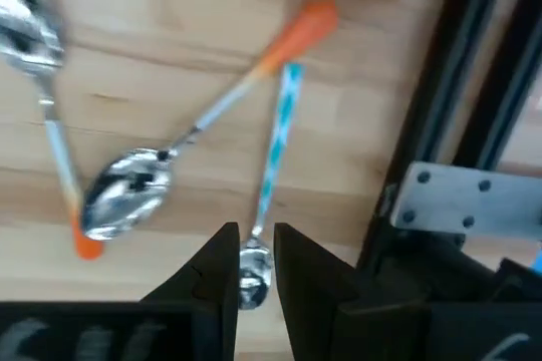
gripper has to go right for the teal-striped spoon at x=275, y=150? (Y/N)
Y
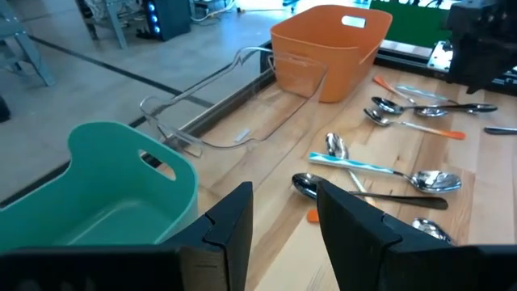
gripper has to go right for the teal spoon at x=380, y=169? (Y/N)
Y
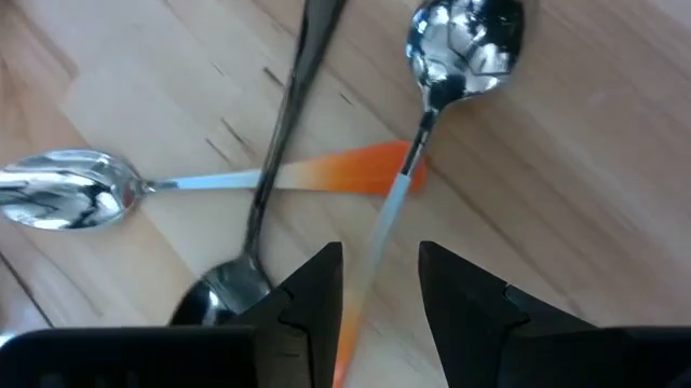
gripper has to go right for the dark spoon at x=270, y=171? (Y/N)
N
